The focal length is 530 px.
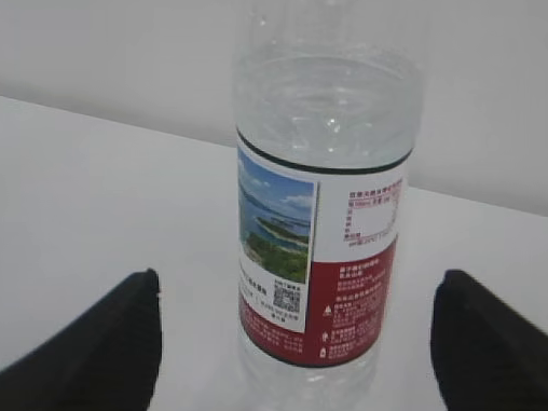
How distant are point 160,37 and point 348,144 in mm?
276

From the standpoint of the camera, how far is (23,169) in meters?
0.38

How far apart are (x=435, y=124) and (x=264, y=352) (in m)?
0.21

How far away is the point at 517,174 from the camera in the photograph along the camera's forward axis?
0.35 meters

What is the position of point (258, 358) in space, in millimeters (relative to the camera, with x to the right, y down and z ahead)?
(-6, 62, 220)

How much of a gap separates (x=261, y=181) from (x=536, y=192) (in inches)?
10.02

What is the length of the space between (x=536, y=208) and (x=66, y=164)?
1.086 feet

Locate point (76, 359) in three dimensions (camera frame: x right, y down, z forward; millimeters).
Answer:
(-29, 22, 80)

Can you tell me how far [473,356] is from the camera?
0.09 metres

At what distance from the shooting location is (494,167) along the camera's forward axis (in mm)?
351

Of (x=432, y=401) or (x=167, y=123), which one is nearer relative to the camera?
(x=432, y=401)

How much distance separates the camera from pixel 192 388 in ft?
0.78

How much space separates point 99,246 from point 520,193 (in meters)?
0.27

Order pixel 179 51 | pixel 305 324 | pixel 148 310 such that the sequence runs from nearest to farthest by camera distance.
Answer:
1. pixel 148 310
2. pixel 305 324
3. pixel 179 51

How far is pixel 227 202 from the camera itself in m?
0.35

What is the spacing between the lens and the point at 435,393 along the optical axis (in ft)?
0.78

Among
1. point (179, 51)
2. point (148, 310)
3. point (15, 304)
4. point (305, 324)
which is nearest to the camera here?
point (148, 310)

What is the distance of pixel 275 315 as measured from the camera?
0.654 feet

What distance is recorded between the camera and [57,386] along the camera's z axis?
7.4cm

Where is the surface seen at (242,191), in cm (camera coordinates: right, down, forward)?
(-1.1, -0.5, 18.6)

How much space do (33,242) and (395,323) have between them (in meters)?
0.21

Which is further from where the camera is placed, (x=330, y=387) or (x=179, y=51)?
(x=179, y=51)

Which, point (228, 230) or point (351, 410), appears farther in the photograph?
point (228, 230)
